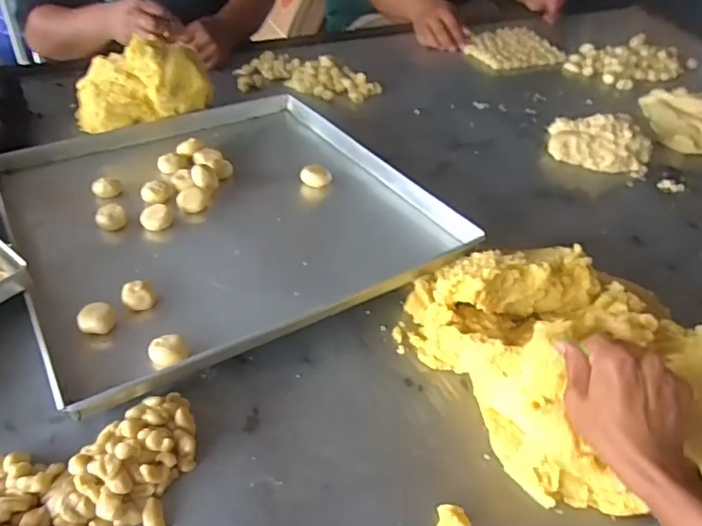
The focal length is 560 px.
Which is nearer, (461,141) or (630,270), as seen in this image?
(630,270)

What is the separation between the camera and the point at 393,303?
0.672m

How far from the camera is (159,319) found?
60.5 centimetres

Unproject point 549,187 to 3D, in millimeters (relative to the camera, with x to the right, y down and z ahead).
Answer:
(290, -108, 914)

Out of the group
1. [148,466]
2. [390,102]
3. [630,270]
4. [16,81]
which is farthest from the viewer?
[390,102]

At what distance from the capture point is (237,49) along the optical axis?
3.609ft

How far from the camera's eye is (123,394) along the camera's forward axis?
0.514m

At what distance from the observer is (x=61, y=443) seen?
19.31 inches

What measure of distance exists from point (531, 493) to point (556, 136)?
2.037ft

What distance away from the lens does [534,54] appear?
4.010 ft

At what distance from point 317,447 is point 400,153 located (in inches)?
21.00

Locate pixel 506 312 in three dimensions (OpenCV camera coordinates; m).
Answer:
(0.169, 0.058, 0.654)

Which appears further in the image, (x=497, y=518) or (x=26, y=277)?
(x=26, y=277)

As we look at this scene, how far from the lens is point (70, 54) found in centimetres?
115.4

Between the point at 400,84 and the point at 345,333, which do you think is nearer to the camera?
the point at 345,333

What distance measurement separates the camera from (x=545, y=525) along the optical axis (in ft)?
1.633

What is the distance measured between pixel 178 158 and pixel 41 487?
510 millimetres

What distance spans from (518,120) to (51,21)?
906 mm

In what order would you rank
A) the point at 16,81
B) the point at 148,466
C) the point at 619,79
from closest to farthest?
the point at 148,466 → the point at 16,81 → the point at 619,79

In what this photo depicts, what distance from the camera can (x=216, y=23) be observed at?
108.8cm

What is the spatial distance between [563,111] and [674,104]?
0.172 meters

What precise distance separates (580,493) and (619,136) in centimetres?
60.0

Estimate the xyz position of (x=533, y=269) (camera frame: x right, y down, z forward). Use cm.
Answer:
(18.6, 1.1, 62.2)
